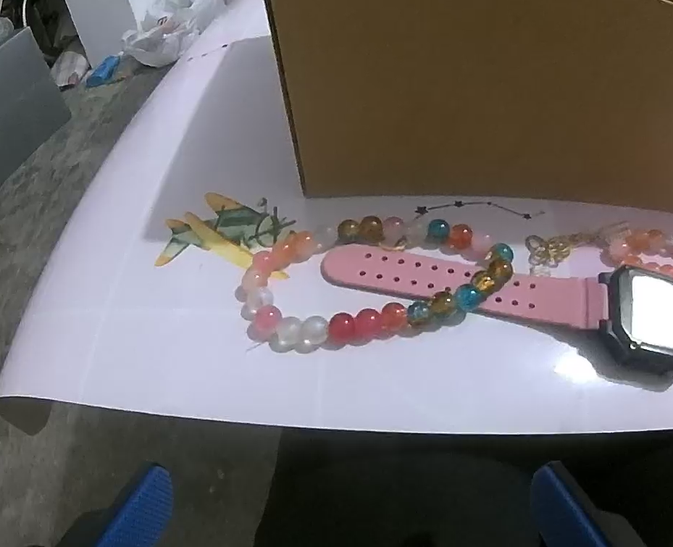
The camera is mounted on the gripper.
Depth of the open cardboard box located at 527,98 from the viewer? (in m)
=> Its depth is about 0.155 meters.
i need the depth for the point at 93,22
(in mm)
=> Estimated at 1394 millimeters.
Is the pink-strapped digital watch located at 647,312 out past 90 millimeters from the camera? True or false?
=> True.
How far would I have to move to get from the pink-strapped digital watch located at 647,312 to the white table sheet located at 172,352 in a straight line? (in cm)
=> Just about 18.9 centimeters.
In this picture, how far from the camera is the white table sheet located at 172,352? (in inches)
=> About 6.6 inches from the camera.
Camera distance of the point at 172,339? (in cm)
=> 17.0 centimeters.
